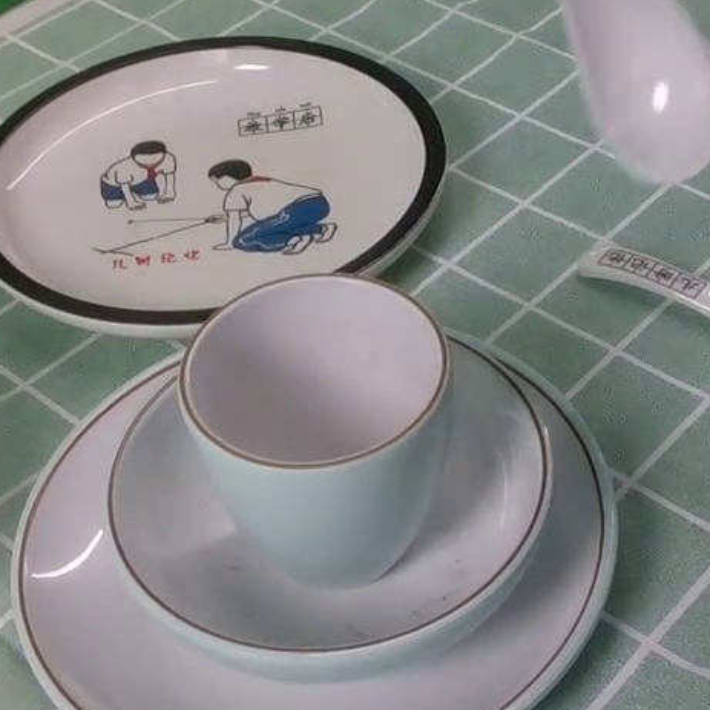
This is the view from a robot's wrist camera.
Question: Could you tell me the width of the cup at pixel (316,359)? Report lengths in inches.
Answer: roughly 2.6 in

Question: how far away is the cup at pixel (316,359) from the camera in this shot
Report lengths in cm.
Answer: roughly 39.8 cm

